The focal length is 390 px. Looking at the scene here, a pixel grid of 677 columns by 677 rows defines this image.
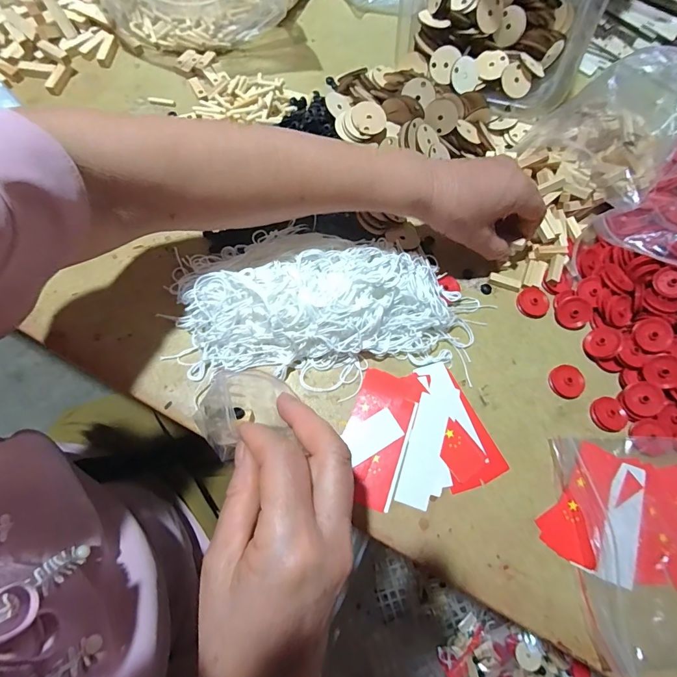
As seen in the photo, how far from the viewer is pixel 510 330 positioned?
1.178 feet

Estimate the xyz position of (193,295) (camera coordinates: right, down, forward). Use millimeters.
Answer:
(-119, -36, 317)

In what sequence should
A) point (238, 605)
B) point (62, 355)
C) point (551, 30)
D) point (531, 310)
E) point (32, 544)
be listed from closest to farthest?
point (238, 605), point (32, 544), point (62, 355), point (531, 310), point (551, 30)

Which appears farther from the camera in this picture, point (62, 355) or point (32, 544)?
point (62, 355)

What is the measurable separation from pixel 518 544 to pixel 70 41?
68.6cm

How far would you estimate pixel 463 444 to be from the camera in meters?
0.315

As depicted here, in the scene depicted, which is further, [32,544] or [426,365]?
[426,365]

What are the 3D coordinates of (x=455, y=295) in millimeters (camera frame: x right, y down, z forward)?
(109, -40, 360)

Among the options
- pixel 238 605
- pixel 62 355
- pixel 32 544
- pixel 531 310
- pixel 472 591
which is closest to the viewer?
pixel 238 605

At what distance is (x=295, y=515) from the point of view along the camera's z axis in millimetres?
167

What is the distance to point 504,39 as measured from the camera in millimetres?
422

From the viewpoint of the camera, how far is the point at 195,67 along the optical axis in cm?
43.8

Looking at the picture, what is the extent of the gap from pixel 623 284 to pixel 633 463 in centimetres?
15.7

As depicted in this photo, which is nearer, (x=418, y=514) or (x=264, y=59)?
(x=418, y=514)

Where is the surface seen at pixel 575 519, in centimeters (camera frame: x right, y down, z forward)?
(18.3, 14.0, 29.7)

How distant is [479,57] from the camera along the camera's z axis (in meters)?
0.419

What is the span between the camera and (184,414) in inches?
12.51

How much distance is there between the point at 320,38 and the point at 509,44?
22.2cm

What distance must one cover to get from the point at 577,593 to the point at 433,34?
1.718ft

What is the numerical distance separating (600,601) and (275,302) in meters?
0.322

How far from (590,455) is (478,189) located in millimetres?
232

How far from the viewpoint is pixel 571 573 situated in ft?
0.938

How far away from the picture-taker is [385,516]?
0.295 meters
